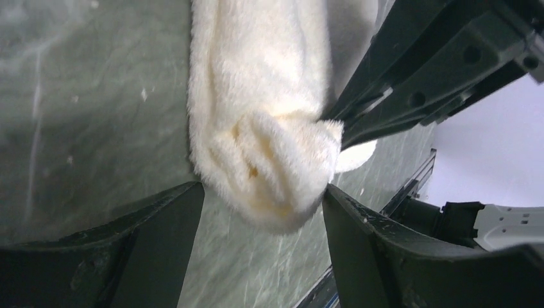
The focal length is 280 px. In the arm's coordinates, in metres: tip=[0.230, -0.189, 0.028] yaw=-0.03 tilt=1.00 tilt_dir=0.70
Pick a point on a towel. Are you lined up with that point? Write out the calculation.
Towel: pixel (265, 155)
Where the gripper would land if lowered vertically: (259, 188)
Error right in the image ≈ -0.005 m (measured parallel to the ground, though from here the point appears right of the landing spot)
Error up in the image ≈ 0.021 m
Image right, in the arm's axes = (cos(yaw), sin(yaw)) = (cos(-0.03), sin(-0.03)) = (1.000, -0.030)
Image up, in the arm's axes = (-sin(yaw), cos(yaw)) = (0.030, 1.000)
Move = error right × image right + error up × image up = -0.005 × (1.000, -0.030) + 0.021 × (0.030, 1.000) = (-0.004, 0.021) m
New position = tip + move = (0.230, -0.189) + (-0.004, 0.021) = (0.226, -0.168) m
Distance to move = √((-0.004)² + 0.021²) = 0.021 m
Lined up (within 0.02 m)? 0.021 ≥ 0.02, so no
